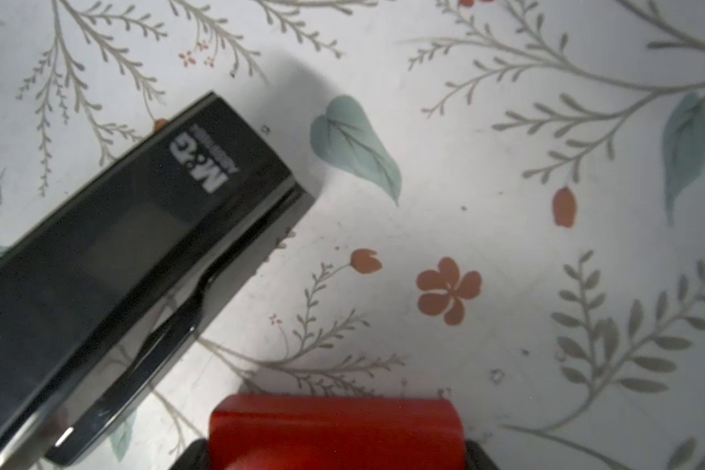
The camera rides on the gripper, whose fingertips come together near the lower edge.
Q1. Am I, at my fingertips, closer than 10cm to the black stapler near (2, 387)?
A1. Yes

